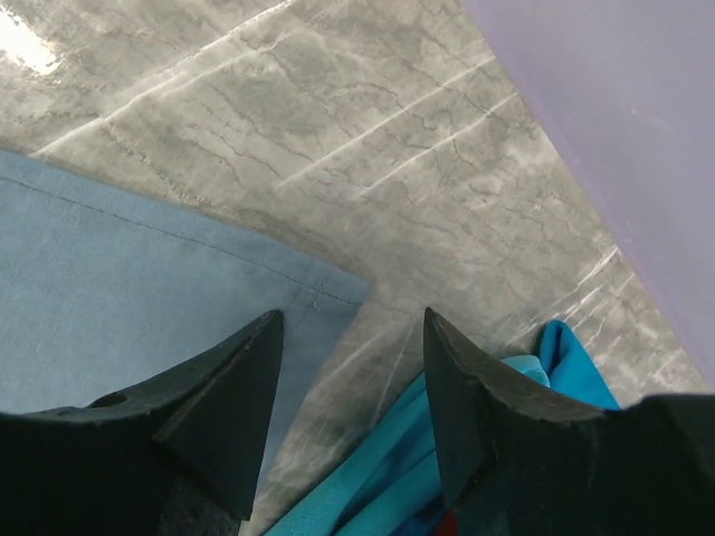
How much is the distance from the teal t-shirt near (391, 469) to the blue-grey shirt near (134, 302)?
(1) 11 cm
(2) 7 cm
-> (1) 11 cm
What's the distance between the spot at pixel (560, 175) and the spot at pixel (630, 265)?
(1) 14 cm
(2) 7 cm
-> (2) 7 cm
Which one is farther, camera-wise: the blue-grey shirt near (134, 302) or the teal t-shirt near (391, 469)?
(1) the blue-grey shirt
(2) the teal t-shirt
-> (2) the teal t-shirt
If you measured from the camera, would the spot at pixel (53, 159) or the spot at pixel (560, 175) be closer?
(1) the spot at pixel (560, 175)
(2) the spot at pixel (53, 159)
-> (2) the spot at pixel (53, 159)
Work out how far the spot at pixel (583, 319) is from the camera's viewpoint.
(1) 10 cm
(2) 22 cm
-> (2) 22 cm
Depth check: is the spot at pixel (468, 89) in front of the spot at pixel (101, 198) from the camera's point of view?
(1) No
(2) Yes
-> (1) No
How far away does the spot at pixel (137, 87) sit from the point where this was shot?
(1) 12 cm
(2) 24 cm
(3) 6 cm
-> (1) 12 cm
